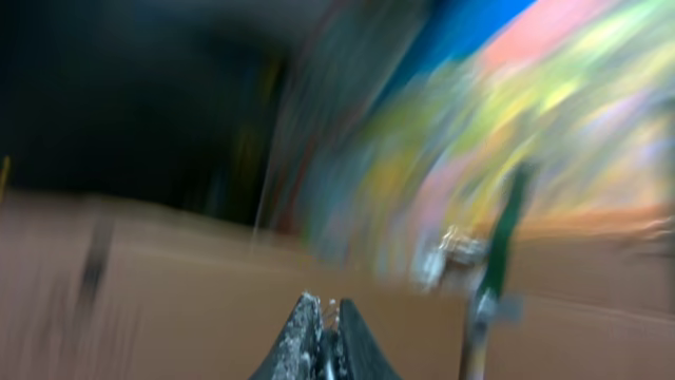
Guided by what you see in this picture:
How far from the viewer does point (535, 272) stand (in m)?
0.669

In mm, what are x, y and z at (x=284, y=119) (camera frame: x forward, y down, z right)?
(2207, -442, -323)

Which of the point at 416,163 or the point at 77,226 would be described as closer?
the point at 77,226

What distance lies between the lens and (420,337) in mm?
609

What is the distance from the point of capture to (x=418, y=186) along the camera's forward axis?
42.29 inches

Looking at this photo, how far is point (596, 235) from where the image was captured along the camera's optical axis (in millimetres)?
590

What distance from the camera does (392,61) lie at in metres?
1.451

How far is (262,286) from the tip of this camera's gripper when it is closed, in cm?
42.7

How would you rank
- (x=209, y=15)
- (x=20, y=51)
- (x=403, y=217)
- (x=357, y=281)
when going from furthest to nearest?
(x=209, y=15), (x=20, y=51), (x=403, y=217), (x=357, y=281)

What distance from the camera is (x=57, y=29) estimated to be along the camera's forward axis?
160.7 cm

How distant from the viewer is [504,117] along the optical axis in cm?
84.2

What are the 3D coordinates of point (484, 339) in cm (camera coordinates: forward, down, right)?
(72.5, 32.2, 32.0)

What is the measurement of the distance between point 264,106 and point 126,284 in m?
1.865

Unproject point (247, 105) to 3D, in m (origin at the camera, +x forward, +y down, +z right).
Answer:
(2.108, -0.514, -0.537)

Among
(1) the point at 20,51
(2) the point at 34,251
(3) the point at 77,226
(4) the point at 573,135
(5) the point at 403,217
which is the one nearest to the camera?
(2) the point at 34,251

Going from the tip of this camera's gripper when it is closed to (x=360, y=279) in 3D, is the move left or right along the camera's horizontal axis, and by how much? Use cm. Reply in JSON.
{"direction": "right", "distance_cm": 4.4}

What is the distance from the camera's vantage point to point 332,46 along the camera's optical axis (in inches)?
76.47

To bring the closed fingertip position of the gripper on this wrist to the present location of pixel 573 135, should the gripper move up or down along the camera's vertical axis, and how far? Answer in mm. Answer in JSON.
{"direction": "up", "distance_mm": 141}

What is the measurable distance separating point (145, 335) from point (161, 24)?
1.954 metres

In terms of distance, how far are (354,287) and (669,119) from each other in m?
0.571

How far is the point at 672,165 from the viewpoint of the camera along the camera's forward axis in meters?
0.523

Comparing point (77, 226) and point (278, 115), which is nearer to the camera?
point (77, 226)

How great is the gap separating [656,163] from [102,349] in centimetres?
82.9

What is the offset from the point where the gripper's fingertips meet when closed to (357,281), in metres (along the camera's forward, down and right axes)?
(0.480, 0.121, 0.038)

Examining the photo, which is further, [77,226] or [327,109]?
[327,109]

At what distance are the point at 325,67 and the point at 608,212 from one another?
1.710m

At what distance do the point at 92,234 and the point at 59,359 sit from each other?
0.142 meters
